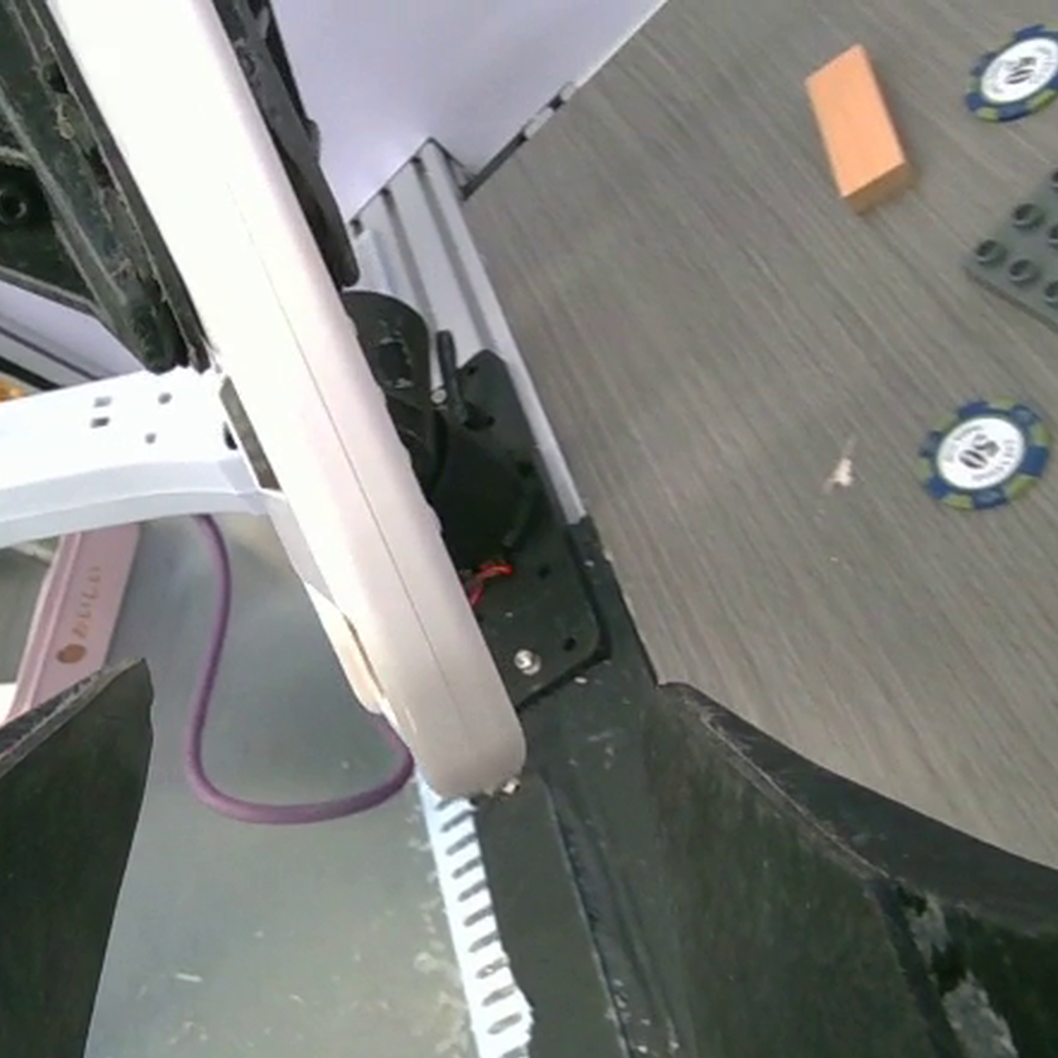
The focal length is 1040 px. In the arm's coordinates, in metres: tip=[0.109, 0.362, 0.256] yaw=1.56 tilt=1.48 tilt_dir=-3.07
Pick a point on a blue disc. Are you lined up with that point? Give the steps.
Blue disc: pixel (987, 448)
Going straight down, the gripper lands at: (984, 958)
Gap right in the image ≈ 0.048 m
Gap up in the image ≈ 0.157 m
Image right, in the arm's axes = (cos(yaw), sin(yaw)) = (cos(1.56), sin(1.56)) = (0.011, 1.000)
Image up, in the arm's axes = (-sin(yaw), cos(yaw)) = (-1.000, 0.011)
Move = gap right · image right + gap up · image up = 0.048 · (0.011, 1.000) + 0.157 · (-1.000, 0.011) = (-0.156, 0.050) m
Goal = tip + move = (0.109, 0.362) + (-0.156, 0.050) = (-0.047, 0.412) m
Length of the move = √((-0.156)² + 0.050²) = 0.164 m
Lined up (within 0.02 m)? 0.164 ≥ 0.02, so no
